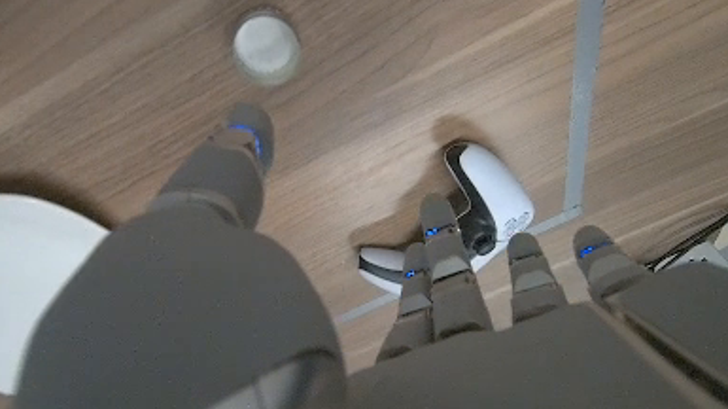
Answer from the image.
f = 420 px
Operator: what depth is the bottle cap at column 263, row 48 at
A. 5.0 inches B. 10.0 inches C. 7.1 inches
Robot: B
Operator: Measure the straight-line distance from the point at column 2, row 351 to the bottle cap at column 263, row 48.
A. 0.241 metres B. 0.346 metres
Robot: B
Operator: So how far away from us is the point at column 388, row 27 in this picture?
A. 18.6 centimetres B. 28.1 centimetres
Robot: B
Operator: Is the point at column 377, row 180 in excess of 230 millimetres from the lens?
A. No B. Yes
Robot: B
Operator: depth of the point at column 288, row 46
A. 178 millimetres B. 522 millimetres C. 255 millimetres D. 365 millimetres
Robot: C
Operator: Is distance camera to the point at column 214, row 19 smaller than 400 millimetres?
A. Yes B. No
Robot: A
